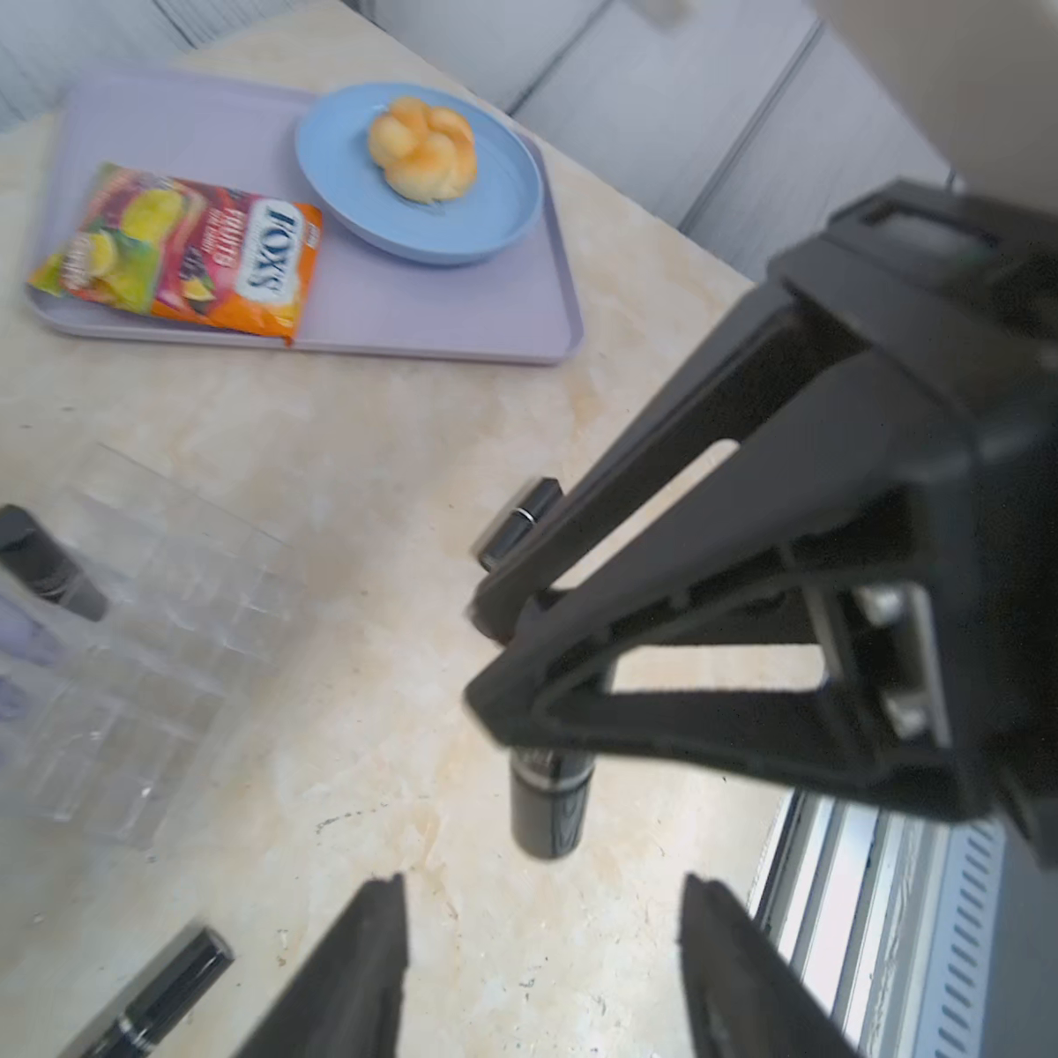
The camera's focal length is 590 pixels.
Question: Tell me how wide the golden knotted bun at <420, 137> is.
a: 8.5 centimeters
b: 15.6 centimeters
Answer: a

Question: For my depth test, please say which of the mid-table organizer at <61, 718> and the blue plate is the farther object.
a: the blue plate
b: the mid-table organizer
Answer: a

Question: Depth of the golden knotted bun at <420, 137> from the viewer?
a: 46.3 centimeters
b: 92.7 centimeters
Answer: a

